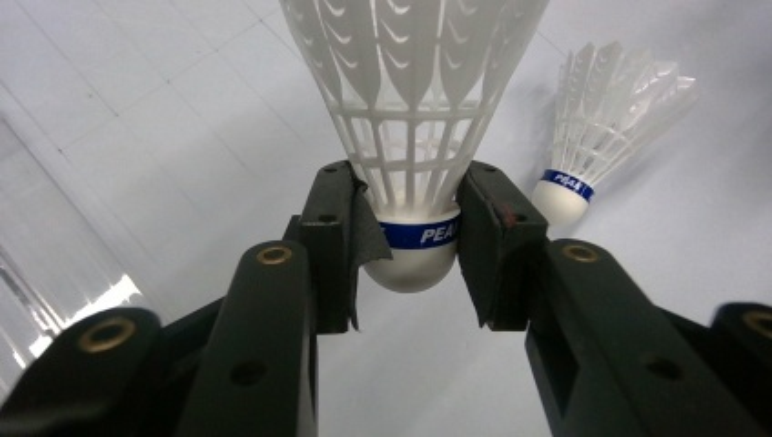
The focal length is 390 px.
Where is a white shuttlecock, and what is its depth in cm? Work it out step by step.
Pixel: (625, 95)
Endpoints: (559, 88), (628, 158)
Apparent size = √((628 - 559)² + (158 - 88)²) = 98 px
Physical size ≈ 4.6 cm
Distance from the camera = focal length · physical size / apparent size = 390 · 4.6 / 98 = 18.3 cm
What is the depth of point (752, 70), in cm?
23.9
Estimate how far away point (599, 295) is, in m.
0.065
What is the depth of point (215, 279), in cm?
17.9
